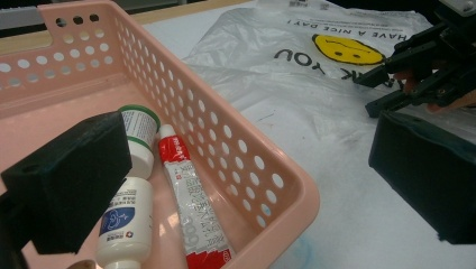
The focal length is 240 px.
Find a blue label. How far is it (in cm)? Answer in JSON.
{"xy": [118, 216], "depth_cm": 14.9}
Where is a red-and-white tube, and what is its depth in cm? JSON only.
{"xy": [209, 251], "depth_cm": 15.9}
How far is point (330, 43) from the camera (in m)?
0.413
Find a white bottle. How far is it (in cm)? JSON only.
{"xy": [125, 242], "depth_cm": 14.0}
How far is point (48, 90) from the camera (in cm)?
26.1
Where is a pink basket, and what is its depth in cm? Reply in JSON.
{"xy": [104, 68], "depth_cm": 28.6}
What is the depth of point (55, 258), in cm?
15.8
